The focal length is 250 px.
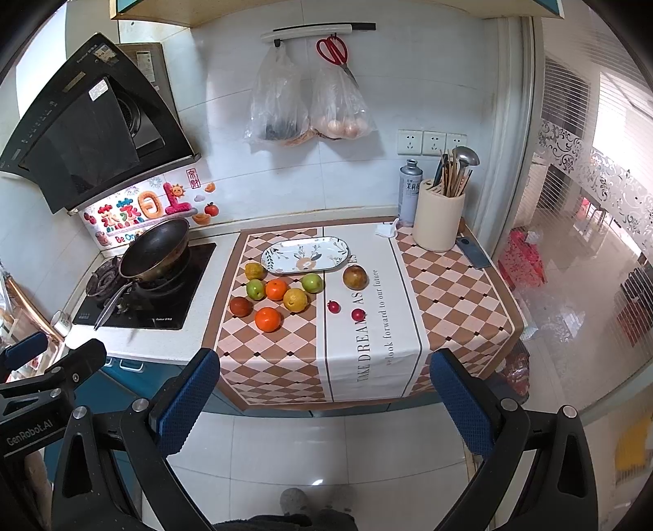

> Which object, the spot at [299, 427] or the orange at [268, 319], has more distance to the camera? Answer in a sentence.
My answer is the spot at [299, 427].
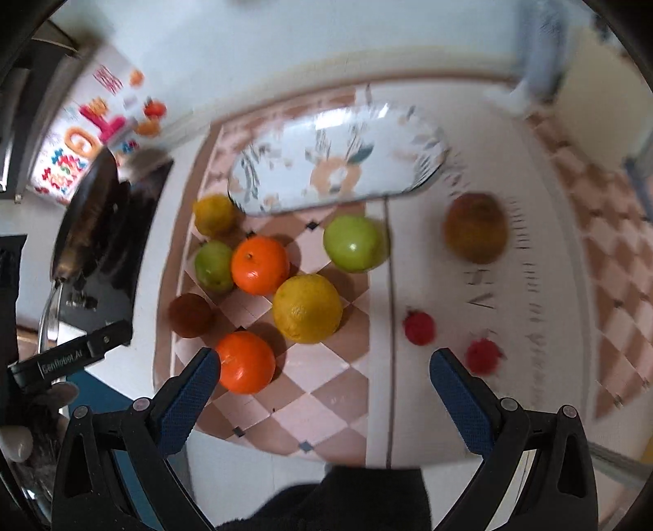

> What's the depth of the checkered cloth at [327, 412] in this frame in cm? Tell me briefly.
21.8 centimeters or so.
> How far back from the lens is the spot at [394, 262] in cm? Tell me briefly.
24.8 centimeters, roughly.
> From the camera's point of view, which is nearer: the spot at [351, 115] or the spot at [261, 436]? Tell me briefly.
Going with the spot at [261, 436].
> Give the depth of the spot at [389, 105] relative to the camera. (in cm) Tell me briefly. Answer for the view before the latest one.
Depth: 67.9 centimeters.
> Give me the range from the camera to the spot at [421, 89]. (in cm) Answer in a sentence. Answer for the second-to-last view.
The depth is 62.9 centimeters.
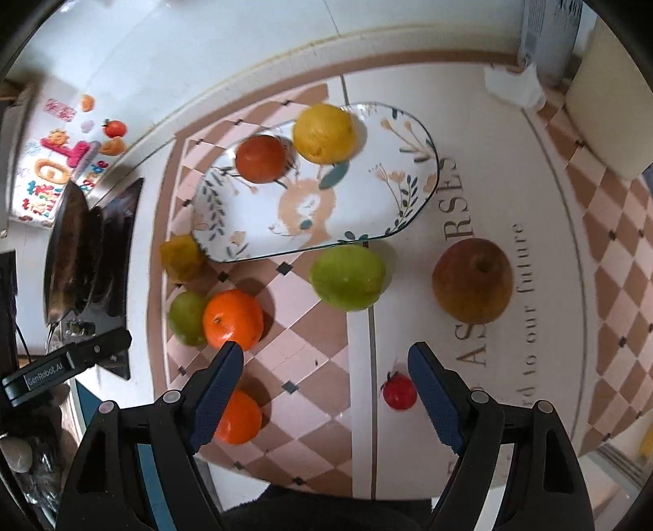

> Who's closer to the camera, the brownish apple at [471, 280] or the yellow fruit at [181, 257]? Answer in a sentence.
The nearer one is the brownish apple.
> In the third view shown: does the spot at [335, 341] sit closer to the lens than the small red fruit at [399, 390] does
No.
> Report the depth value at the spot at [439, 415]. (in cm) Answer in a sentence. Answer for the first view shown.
It's 105.2 centimeters away.
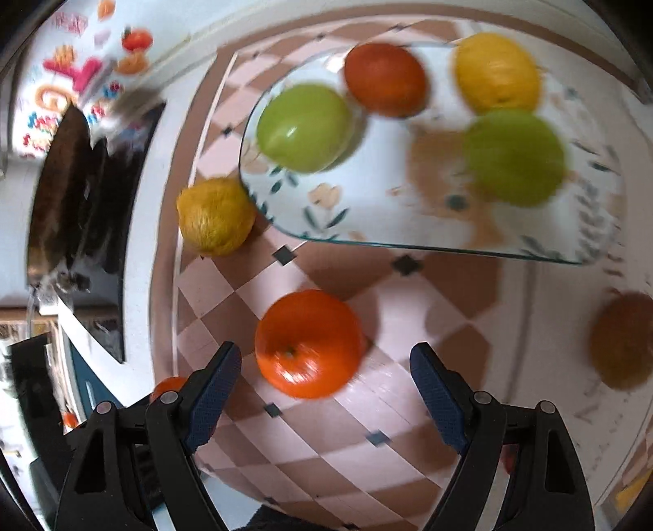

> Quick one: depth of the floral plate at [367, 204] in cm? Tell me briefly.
Somewhere near 15.1 centimeters.
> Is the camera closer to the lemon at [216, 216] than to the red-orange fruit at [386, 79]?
No.
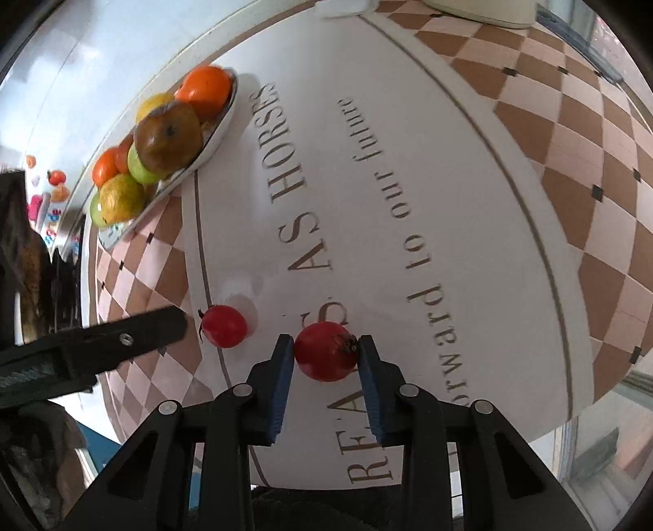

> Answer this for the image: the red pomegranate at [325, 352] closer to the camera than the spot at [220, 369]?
Yes.
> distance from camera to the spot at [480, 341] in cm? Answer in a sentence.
It's roughly 11.6 centimeters from the lens.
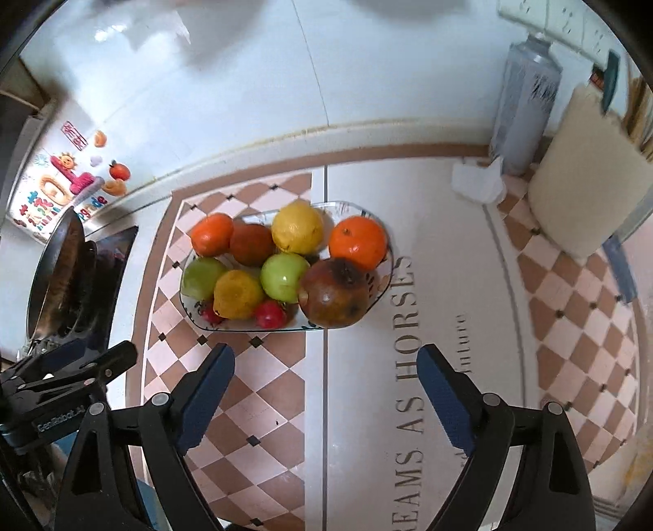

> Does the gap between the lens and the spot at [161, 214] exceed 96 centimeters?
No.
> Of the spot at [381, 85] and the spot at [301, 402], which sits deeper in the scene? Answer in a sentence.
The spot at [381, 85] is the farther one.
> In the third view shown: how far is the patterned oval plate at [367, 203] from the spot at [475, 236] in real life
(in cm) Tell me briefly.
Around 10.7 centimeters, point to point.
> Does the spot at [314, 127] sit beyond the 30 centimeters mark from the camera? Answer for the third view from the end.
No.
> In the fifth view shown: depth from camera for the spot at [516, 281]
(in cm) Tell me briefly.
Close to 11.2 centimeters.
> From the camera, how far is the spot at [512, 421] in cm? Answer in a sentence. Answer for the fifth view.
It's roughly 9.7 centimeters from the lens.
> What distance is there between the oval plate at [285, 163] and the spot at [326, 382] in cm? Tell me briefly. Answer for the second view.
About 27.8 centimeters.
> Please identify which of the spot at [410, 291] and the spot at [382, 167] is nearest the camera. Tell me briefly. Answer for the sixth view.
The spot at [410, 291], I think.
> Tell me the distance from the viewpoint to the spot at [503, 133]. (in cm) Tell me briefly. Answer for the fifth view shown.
Somewhere near 12.3 centimeters.
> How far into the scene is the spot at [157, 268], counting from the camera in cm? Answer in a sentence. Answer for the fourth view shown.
It's about 23.3 centimeters away.
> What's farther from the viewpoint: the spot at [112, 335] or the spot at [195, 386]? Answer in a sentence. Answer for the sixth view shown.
The spot at [112, 335], it's more distant.
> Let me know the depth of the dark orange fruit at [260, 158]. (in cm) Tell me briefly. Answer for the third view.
Estimated at 22.7 centimeters.
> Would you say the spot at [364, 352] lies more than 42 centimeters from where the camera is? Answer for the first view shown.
Yes.
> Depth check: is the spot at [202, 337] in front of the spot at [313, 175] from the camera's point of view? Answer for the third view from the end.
No.
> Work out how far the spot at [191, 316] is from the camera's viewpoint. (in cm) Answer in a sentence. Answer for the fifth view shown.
It's 18.9 centimeters away.
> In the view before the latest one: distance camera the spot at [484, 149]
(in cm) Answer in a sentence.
It's about 12.8 centimeters away.
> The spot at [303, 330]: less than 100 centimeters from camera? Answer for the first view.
Yes.
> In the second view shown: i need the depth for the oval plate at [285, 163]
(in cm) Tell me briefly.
Looks like 32.7 centimeters.
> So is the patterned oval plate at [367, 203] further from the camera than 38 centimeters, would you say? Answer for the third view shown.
No.
